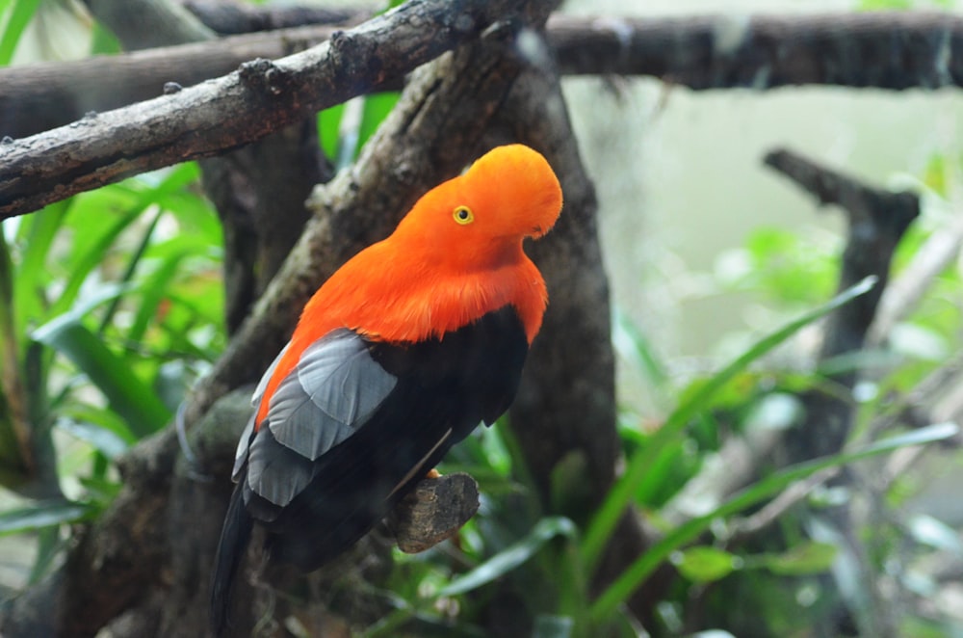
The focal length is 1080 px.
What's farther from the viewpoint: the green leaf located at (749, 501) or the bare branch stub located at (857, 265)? bare branch stub
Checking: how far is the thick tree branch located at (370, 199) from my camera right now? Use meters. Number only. 0.602
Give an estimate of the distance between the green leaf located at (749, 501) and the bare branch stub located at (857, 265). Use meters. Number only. 0.295
